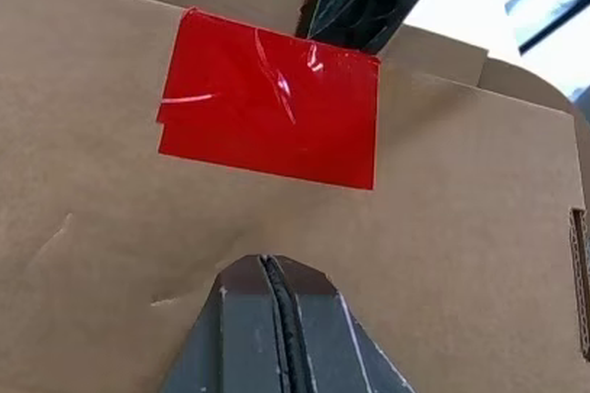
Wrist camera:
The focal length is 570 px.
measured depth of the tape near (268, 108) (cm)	11.8
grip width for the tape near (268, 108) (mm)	45
